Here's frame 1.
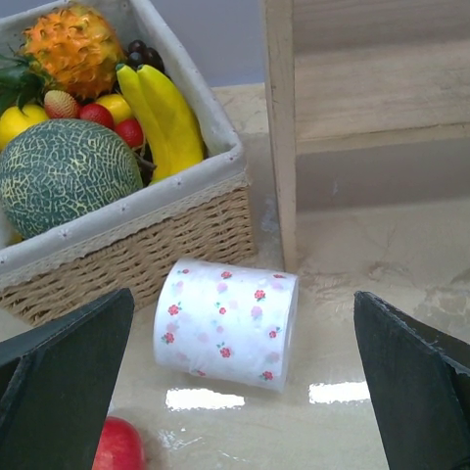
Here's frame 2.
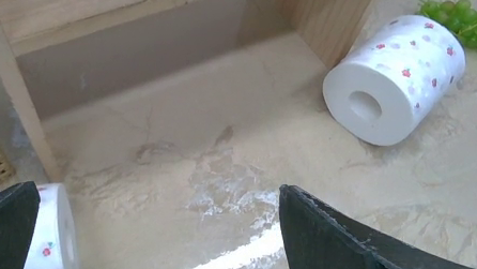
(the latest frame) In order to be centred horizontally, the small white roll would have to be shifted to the left.
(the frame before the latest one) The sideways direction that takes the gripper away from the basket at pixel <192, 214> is right.
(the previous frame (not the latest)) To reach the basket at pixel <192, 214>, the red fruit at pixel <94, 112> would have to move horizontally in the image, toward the right.
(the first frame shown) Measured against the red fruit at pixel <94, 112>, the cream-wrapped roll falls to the right in the image.
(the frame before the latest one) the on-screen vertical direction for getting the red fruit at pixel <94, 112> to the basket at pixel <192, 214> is down
